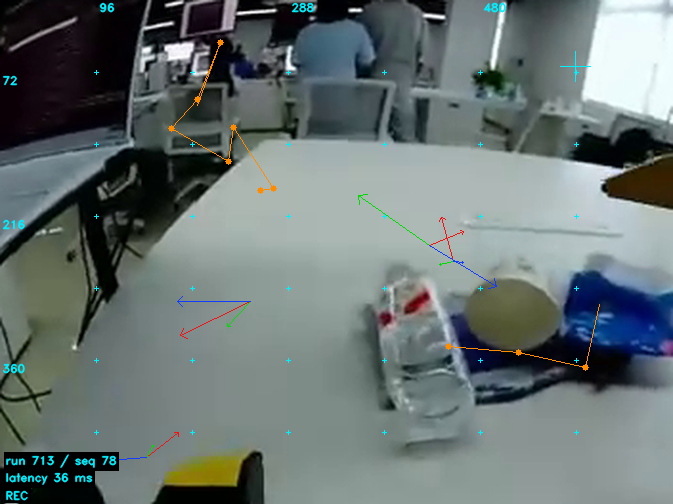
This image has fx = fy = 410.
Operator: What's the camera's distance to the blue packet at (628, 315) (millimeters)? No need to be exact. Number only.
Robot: 291
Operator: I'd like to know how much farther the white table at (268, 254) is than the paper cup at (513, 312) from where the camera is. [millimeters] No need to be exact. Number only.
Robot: 207
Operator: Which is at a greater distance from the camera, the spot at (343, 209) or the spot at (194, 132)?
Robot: spot at (194, 132)
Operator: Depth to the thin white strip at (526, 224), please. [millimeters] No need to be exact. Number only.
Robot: 588
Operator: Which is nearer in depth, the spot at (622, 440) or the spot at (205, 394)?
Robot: spot at (622, 440)
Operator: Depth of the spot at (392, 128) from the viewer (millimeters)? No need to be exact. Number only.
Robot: 2691
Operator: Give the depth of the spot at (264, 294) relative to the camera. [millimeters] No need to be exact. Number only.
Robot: 420
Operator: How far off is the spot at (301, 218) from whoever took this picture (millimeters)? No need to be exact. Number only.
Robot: 606
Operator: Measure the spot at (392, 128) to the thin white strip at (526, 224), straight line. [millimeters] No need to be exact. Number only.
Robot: 2250
